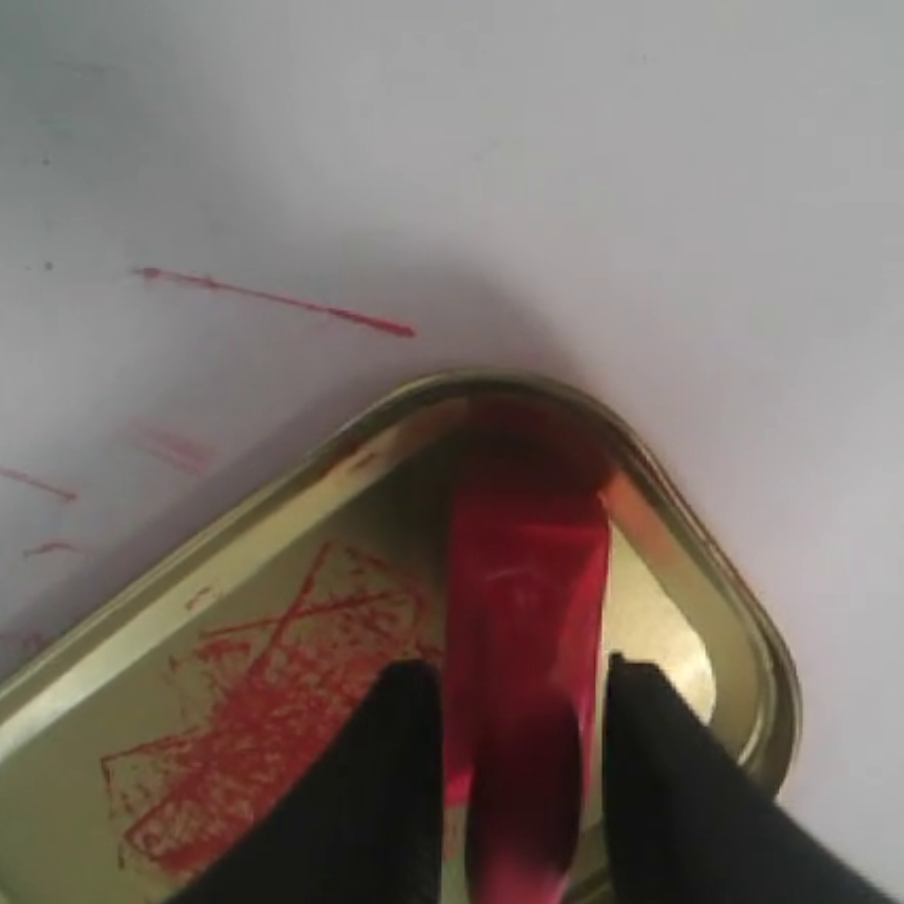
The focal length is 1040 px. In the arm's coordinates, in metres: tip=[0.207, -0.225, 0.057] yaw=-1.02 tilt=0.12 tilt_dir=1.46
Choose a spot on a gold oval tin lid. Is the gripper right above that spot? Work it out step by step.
Gold oval tin lid: at (81, 793)
Spot straight below the gripper: (521, 737)
Offset right in the image ≈ -0.072 m
Offset up in the image ≈ -0.032 m
Image right, in the arm's axes = (cos(yaw), sin(yaw)) = (cos(-1.02), sin(-1.02)) = (0.523, -0.852)
Image up, in the arm's axes = (-sin(yaw), cos(yaw)) = (0.852, 0.523)
Move = offset right × image right + offset up × image up = -0.072 × (0.523, -0.852) + (-0.032) × (0.852, 0.523) = (-0.065, 0.045) m
New position = tip + move = (0.207, -0.225) + (-0.065, 0.045) = (0.142, -0.180) m
Length of the move = √((-0.065)² + 0.045²) = 0.079 m
Lined up (within 0.02 m)? 0.079 ≥ 0.02, so no
